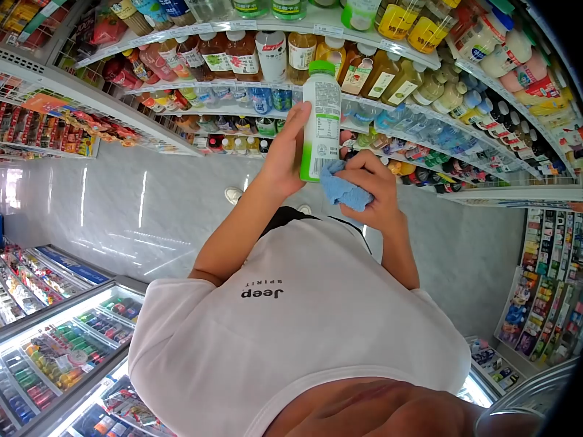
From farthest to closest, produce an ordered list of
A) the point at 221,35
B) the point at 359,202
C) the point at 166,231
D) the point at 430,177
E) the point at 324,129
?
the point at 166,231, the point at 430,177, the point at 221,35, the point at 324,129, the point at 359,202

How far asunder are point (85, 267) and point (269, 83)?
2172mm

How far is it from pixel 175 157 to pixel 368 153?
5.053 ft

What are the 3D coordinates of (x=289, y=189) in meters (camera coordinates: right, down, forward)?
(-0.003, -0.043, 0.335)

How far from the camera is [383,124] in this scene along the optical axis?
27.20 inches

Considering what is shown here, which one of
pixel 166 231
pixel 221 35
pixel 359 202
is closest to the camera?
pixel 359 202

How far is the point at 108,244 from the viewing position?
5.110 feet

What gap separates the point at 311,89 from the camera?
276 millimetres

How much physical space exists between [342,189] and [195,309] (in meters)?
0.23

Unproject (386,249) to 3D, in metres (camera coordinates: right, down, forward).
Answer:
(0.176, 0.056, 0.384)

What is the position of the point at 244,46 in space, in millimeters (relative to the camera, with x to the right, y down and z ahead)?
(-94, -392, 389)

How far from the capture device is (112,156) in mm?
1472

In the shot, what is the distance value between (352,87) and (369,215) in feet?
1.26

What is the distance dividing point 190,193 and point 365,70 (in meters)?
1.42

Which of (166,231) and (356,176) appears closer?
(356,176)

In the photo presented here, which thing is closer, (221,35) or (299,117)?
(299,117)

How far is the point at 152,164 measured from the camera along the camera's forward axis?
1.48 meters

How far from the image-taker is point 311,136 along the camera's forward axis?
11.66 inches

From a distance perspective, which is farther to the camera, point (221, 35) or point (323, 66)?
point (221, 35)

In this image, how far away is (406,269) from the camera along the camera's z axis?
38.7 cm

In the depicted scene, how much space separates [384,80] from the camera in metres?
0.42

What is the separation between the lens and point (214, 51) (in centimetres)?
41.8

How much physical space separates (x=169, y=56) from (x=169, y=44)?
0.120 ft
